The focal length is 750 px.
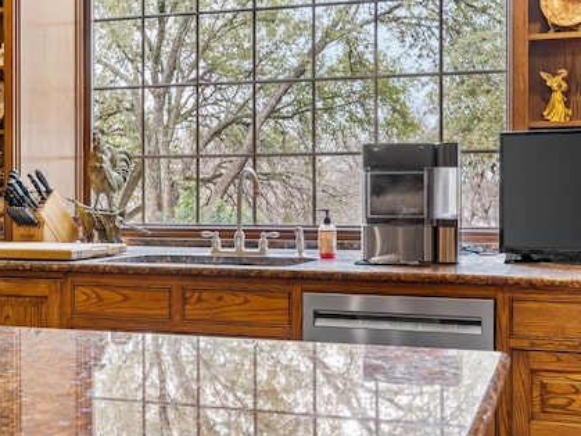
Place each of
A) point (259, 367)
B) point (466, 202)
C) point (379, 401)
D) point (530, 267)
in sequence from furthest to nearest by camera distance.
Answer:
point (466, 202), point (530, 267), point (259, 367), point (379, 401)

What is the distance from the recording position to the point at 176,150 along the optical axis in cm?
362

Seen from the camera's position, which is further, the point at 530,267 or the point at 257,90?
the point at 257,90

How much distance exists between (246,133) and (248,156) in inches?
4.3

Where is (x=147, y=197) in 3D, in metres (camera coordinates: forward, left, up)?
(3.64, 0.69, 0.10)

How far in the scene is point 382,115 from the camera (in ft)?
11.0

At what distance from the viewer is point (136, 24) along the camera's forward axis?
3.67 m

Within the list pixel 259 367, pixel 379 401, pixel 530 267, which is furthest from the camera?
pixel 530 267

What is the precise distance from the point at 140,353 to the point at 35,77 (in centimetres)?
269

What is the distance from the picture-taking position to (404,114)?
331 cm

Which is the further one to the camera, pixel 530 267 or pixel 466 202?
pixel 466 202

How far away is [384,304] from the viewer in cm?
241

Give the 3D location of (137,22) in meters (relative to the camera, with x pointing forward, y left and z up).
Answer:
(3.67, 0.75, 0.95)

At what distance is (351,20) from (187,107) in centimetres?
88

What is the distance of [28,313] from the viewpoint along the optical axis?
279 centimetres

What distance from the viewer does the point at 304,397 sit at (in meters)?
0.84

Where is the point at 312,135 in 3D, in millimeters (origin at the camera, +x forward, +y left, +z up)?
(3418, -100, 374)

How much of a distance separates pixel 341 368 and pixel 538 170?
1833 millimetres

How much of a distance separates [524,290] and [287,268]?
755mm

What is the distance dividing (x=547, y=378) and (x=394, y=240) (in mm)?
691

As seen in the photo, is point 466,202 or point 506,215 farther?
point 466,202

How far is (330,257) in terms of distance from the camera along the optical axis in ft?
9.59

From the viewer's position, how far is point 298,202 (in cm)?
344
